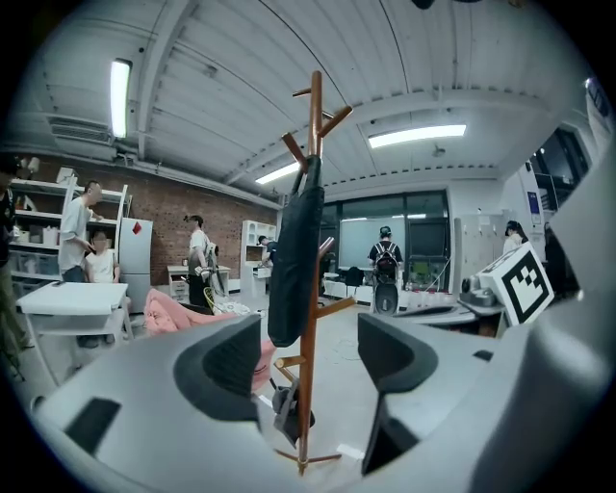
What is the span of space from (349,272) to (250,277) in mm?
2117

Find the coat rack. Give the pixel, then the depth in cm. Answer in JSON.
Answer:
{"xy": [316, 137], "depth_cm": 26.8}

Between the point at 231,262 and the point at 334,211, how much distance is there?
2742mm

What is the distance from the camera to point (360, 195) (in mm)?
3101

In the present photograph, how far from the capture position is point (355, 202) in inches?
130.59

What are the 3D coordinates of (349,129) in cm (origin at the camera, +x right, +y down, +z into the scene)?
(57.2, -153.5, 155.5)

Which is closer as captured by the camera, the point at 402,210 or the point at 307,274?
the point at 307,274

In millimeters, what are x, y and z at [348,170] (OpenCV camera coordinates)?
(839, -1489, 2601)

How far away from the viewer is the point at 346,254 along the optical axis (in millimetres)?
3337

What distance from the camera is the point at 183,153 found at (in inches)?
69.64

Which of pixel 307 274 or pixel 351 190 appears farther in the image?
pixel 351 190

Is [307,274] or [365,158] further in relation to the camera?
[365,158]

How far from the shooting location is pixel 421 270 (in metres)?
2.439

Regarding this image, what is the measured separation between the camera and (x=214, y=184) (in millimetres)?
2448

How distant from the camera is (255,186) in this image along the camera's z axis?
129.58 inches

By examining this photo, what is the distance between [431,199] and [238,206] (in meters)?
4.300

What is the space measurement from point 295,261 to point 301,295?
0.052 meters

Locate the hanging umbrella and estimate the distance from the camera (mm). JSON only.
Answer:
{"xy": [295, 259], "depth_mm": 205}

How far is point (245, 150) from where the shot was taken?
2001 millimetres
